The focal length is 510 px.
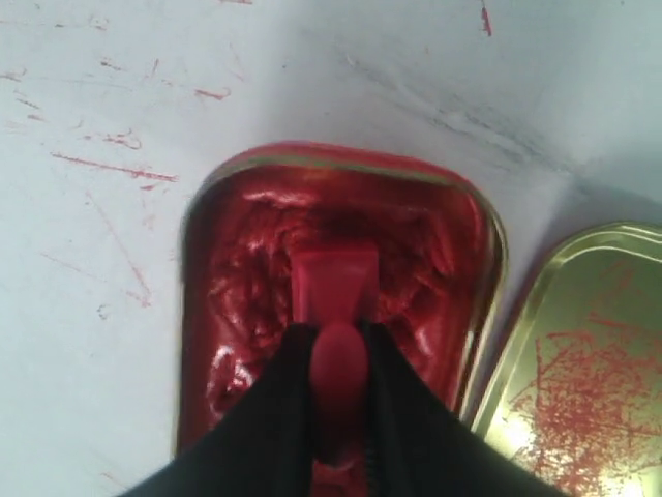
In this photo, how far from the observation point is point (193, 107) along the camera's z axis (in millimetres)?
156

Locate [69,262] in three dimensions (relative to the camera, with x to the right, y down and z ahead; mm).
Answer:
(-86, 12, 169)

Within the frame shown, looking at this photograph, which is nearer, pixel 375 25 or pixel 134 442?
pixel 375 25

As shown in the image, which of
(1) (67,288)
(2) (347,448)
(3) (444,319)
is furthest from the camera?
(1) (67,288)

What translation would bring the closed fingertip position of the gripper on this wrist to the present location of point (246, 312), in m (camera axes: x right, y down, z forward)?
(-0.025, -0.007, 0.024)

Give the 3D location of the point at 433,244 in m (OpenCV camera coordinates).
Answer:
(0.029, 0.005, 0.142)

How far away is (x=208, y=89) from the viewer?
0.155 m

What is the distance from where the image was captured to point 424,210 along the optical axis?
13.8cm

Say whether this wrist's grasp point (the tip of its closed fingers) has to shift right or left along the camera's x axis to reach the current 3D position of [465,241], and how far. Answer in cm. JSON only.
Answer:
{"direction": "right", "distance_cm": 3.6}

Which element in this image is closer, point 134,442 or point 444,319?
point 444,319

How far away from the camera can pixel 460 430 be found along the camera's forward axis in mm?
76

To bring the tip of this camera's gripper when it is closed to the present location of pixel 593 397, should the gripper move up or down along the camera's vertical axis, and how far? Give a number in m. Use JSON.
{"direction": "down", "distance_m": 0.025}

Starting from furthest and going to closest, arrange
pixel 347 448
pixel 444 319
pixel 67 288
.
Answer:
pixel 67 288 → pixel 444 319 → pixel 347 448

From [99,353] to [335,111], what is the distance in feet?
0.375

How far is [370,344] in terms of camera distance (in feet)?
0.338

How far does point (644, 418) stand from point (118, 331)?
7.02 inches

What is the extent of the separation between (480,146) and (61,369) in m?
0.158

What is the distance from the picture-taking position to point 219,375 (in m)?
0.149

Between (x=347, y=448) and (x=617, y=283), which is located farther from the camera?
(x=617, y=283)

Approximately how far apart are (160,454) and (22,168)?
0.108m

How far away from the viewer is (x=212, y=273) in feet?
0.479

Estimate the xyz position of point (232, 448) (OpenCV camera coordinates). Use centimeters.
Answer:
(-1.3, 3.0, 7.0)

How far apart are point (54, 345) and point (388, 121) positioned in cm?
13.5

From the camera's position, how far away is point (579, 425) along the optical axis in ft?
0.565

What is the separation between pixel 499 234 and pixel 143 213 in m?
0.113

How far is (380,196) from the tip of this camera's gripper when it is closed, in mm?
44

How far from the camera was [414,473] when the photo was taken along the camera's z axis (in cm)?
6.3
